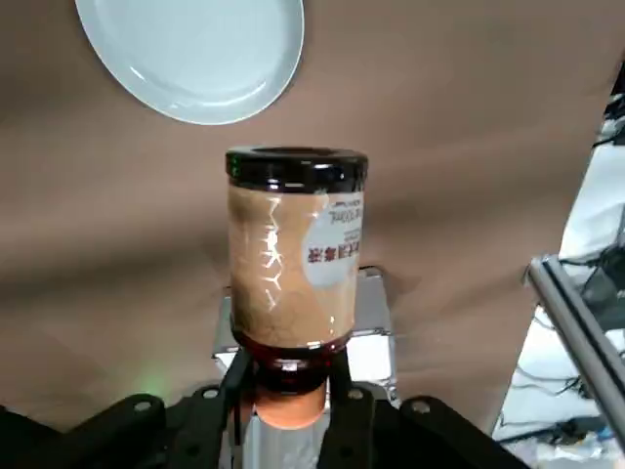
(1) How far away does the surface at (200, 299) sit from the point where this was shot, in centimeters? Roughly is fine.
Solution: I'd say 62cm.
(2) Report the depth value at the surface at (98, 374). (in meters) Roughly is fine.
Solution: Somewhere near 0.79m.
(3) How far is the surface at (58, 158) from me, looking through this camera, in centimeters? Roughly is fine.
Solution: I'd estimate 42cm.
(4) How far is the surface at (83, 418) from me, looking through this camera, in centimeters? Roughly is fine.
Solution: That's 96cm.
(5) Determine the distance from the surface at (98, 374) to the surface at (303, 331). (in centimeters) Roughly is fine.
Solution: ~85cm
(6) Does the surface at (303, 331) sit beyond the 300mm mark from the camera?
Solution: No.
